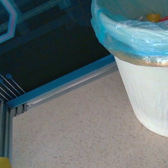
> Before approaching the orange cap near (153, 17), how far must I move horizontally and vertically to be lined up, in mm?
right 123 and up 70
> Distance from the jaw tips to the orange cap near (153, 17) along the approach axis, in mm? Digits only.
337
